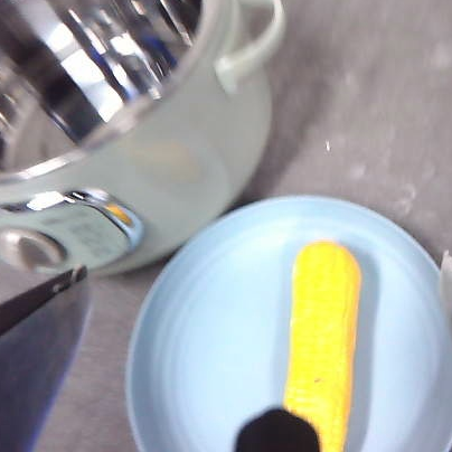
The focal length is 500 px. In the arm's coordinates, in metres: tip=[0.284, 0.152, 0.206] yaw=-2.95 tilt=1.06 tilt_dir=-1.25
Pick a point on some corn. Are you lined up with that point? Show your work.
Corn: at (323, 336)
Where the gripper would land if lowered vertically: (337, 428)
Gap right in the image ~ -0.004 m
Gap up in the image ~ 0.044 m
Image right, in the arm's axes = (cos(yaw), sin(yaw)) = (cos(-2.95), sin(-2.95)) = (-0.982, -0.190)
Image up, in the arm's axes = (-sin(yaw), cos(yaw)) = (0.190, -0.982)
Move = gap right * image right + gap up * image up = -0.004 * (-0.982, -0.190) + 0.044 * (0.190, -0.982) = (0.012, -0.042) m
New position = tip + move = (0.284, 0.152) + (0.012, -0.042) = (0.296, 0.110) m
Length of the move = sqrt(0.012**2 + (-0.042)**2) = 0.044 m
Lined up (within 0.02 m)? 0.044 >= 0.02, so no
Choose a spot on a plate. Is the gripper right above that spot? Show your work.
Plate: at (195, 363)
Where the gripper would land if lowered vertically: (337, 428)
Gap right in the image ~ -0.090 m
Gap up in the image ~ 0.048 m
Image right, in the arm's axes = (cos(yaw), sin(yaw)) = (cos(-2.95), sin(-2.95)) = (-0.982, -0.190)
Image up, in the arm's axes = (-sin(yaw), cos(yaw)) = (0.190, -0.982)
Move = gap right * image right + gap up * image up = -0.090 * (-0.982, -0.190) + 0.048 * (0.190, -0.982) = (0.098, -0.030) m
New position = tip + move = (0.284, 0.152) + (0.098, -0.030) = (0.382, 0.122) m
Length of the move = sqrt(0.098**2 + (-0.030)**2) = 0.102 m
Lined up (within 0.02 m)? 0.102 >= 0.02, so no
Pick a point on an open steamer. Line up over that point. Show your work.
Open steamer: at (184, 161)
Where the gripper would land if lowered vertically: (337, 428)
Gap right in the image ~ -0.077 m
Gap up in the image ~ 0.139 m
Image right, in the arm's axes = (cos(yaw), sin(yaw)) = (cos(-2.95), sin(-2.95)) = (-0.982, -0.190)
Image up, in the arm's axes = (-sin(yaw), cos(yaw)) = (0.190, -0.982)
Move = gap right * image right + gap up * image up = -0.077 * (-0.982, -0.190) + 0.139 * (0.190, -0.982) = (0.102, -0.122) m
New position = tip + move = (0.284, 0.152) + (0.102, -0.122) = (0.386, 0.030) m
Length of the move = sqrt(0.102**2 + (-0.122)**2) = 0.159 m
Lined up before moving (within 0.02 m)? 0.159 >= 0.02, so no
